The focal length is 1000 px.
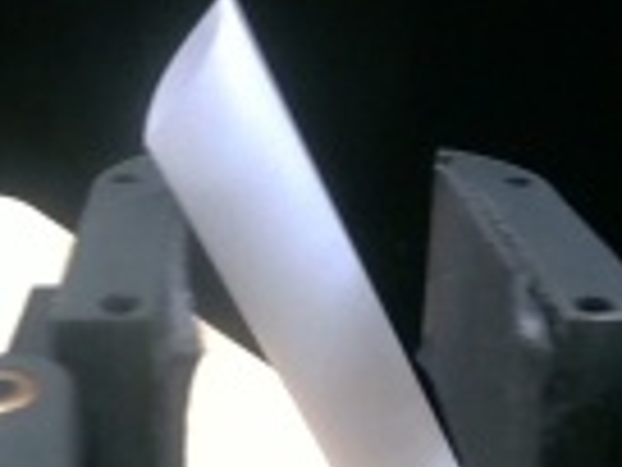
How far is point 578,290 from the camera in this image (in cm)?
8.7

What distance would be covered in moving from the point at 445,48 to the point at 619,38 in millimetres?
213

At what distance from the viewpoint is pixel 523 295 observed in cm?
9.1

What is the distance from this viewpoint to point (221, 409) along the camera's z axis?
52.0cm

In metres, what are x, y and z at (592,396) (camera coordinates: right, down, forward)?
(0.023, 0.013, 0.085)

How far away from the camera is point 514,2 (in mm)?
1211

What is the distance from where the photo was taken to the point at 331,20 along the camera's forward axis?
52.86 inches

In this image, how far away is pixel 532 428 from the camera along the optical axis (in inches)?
3.43

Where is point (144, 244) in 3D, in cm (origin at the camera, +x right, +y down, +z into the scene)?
(-1.5, 0.1, 8.9)

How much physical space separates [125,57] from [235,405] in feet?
3.585

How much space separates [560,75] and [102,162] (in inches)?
29.30

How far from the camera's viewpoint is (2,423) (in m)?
0.068

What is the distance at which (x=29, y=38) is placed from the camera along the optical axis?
1.604m

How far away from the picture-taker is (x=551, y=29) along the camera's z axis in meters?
1.194

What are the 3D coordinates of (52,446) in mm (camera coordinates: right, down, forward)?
(-18, 14, 67)
